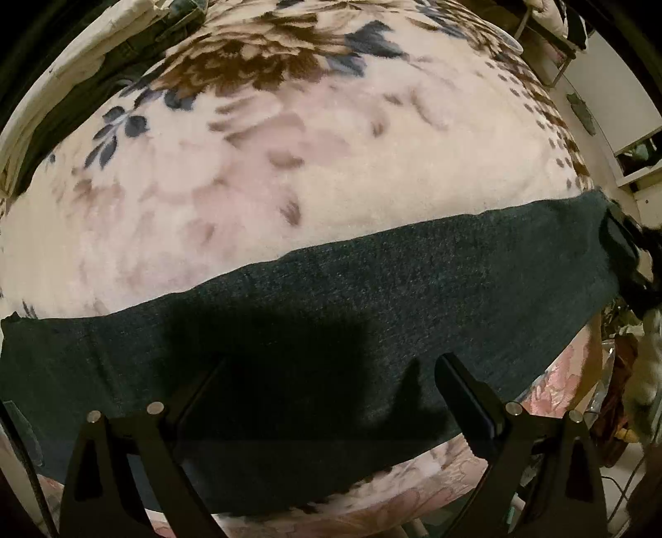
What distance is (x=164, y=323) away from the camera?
0.113m

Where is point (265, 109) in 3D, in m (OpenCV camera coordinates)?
(-0.038, -0.094, 0.112)

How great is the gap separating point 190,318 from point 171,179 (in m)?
0.073

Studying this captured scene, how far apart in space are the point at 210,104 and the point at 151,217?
2.93 inches

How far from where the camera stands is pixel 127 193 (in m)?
0.102

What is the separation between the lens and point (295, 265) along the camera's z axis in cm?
12.6

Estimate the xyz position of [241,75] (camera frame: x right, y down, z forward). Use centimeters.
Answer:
(-5.8, -12.8, 11.1)

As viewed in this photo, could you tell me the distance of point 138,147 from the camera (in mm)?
104

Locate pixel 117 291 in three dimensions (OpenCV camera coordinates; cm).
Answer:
(-12.3, 0.6, 10.5)

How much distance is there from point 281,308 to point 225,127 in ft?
0.338

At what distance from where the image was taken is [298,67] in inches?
4.52

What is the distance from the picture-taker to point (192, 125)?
0.353ft

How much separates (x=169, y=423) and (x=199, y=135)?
0.136m

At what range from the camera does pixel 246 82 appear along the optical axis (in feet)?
0.367

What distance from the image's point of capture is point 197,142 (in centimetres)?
10.7

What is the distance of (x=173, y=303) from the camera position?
0.114 metres

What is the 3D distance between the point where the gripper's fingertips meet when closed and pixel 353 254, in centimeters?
4.9

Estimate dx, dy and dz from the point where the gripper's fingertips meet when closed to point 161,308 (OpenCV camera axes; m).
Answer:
(-0.092, -0.020, -0.018)

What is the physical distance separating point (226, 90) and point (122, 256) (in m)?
0.114

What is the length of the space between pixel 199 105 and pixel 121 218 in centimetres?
8.0
